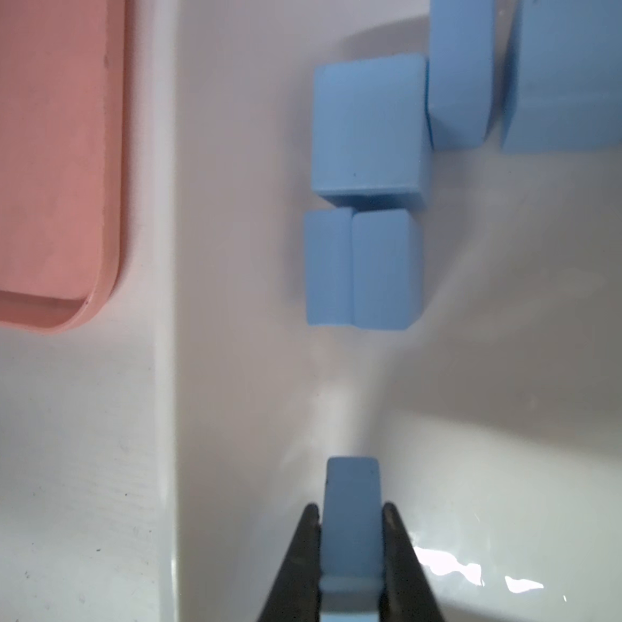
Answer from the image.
How far must I translate sideways so my jaws align with the white tray at column 561, row 360? Answer in cm. Just the number. Count right as positive. Answer: 6.4
Calculate the gripper-frame translation, excluding approach, that aligns the gripper with the thin blue bar at column 352, row 483. Answer in cm. Just the number. Count right and up as positive. Answer: (0.0, 0.8)
What distance along the pointing axis separates the jaws from the white tray at column 561, row 360? Answer in cm. Just the number. Answer: 3.1
What is the up/down distance the TCP must travel in the tool frame to align with the white tray at column 561, row 360? Answer in cm. Just the number. Positive means up. Answer: 2.8
